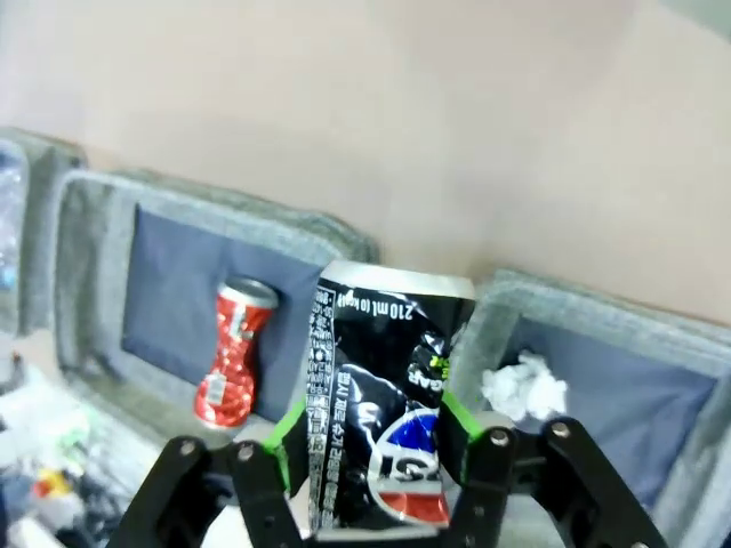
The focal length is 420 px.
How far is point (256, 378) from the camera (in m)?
0.364
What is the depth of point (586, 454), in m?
0.090
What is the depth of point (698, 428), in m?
0.267
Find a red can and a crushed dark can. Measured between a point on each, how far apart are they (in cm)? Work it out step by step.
Red can: at (247, 303), depth: about 30.8 cm
Crushed dark can: at (386, 325), depth: about 10.6 cm
Gap across the image: about 9.3 cm
Depth gap = 30.8 - 10.6 = 20.2 cm
Straight-line distance = sqrt(gap across the image^2 + depth gap^2) = sqrt(9.3^2 + 20.2^2) = 22.2 cm
